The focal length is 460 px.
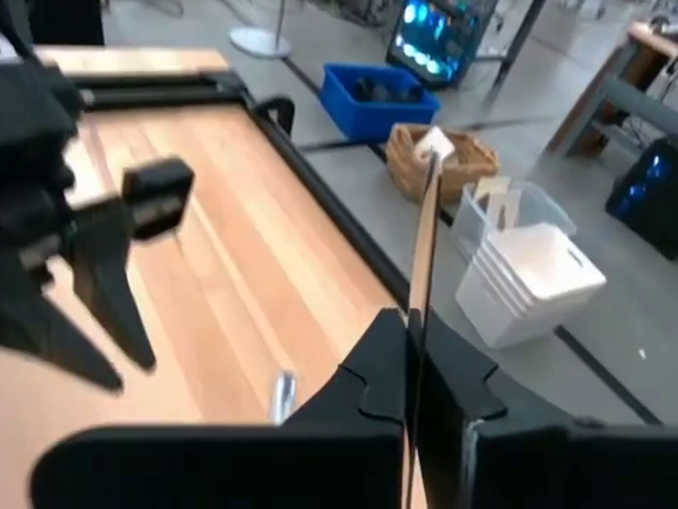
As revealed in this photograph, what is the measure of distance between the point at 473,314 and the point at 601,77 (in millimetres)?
1860

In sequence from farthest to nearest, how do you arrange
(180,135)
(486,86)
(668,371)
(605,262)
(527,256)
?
(486,86) → (605,262) → (668,371) → (527,256) → (180,135)

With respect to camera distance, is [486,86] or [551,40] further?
[551,40]

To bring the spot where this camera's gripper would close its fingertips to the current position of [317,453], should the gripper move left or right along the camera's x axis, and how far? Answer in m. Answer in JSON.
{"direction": "left", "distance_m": 0.018}

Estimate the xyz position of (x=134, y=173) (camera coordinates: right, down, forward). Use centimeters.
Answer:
(-11.2, -4.5, 25.8)

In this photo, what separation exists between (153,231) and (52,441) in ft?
0.62

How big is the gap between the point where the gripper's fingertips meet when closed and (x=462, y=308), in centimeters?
169.5

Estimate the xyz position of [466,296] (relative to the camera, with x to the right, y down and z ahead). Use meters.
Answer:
(0.478, 0.155, 1.694)

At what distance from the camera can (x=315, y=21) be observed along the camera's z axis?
357.0 centimetres

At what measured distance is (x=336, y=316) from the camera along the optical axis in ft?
1.63

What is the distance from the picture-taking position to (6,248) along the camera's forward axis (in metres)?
0.21

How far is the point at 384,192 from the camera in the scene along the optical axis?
213.4 centimetres

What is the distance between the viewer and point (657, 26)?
2.40 meters

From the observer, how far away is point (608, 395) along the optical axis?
160.7 cm

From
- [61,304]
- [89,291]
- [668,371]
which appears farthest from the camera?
[668,371]

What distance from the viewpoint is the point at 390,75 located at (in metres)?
2.62

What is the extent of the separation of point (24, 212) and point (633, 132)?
10.911ft

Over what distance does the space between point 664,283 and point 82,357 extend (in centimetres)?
263.3

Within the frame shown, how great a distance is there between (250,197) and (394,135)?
5.400 ft

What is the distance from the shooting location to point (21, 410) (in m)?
0.36

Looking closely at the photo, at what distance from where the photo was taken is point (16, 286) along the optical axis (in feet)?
0.67

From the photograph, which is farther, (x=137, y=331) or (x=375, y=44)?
(x=375, y=44)

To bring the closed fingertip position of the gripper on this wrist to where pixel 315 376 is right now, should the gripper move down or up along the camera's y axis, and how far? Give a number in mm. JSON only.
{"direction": "down", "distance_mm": 98}

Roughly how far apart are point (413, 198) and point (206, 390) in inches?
70.90

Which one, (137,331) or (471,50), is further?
(471,50)

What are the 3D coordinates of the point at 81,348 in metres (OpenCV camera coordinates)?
(-0.113, 0.041, 0.208)

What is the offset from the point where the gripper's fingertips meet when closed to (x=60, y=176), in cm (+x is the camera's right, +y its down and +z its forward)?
(-15.3, -5.6, 12.3)
